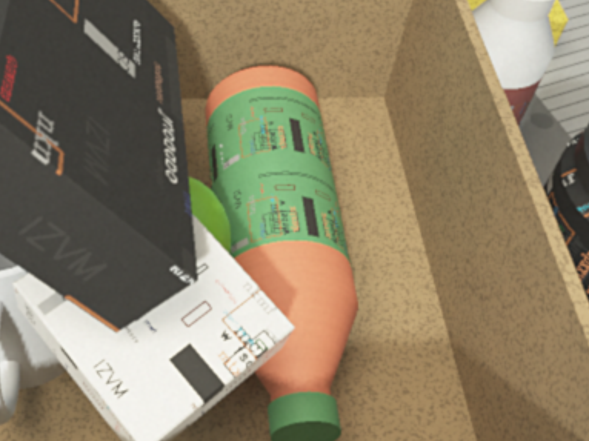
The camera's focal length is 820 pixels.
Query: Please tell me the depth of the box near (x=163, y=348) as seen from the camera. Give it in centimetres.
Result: 29.2 cm
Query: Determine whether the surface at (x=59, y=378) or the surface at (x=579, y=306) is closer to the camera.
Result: The surface at (x=579, y=306)
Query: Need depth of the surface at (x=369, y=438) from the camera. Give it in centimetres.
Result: 39.1 cm
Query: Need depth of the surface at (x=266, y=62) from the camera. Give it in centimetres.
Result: 49.4 cm
